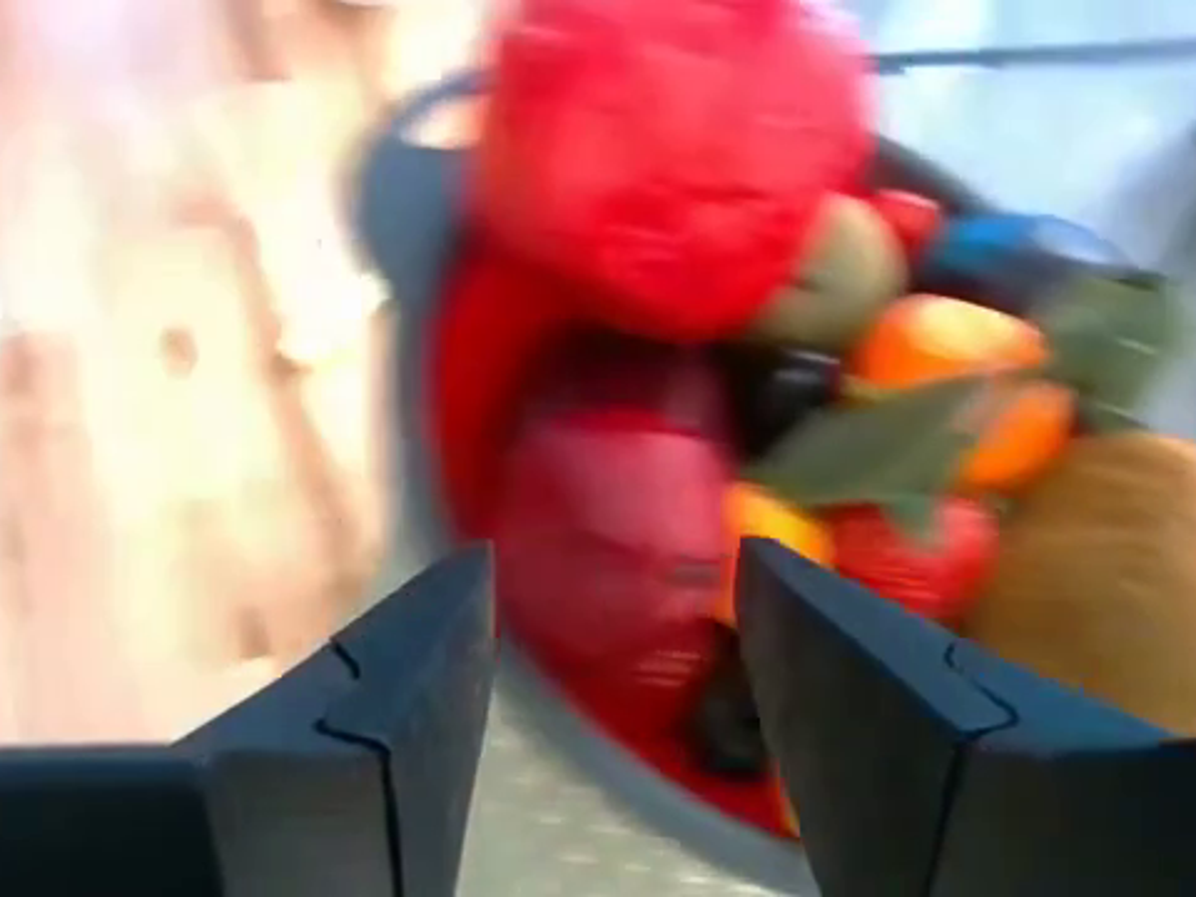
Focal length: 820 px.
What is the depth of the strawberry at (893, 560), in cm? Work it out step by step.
Physical span ≈ 3.1 cm
Endpoints: (835, 560), (992, 560)
Span in the image = 992 - 835 = 157 px
Distance from the camera = focal length * physical span / span in the image = 820 * 3.1 / 157 = 16.2 cm
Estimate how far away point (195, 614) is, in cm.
33.2
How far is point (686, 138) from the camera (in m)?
0.136
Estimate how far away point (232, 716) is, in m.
0.063
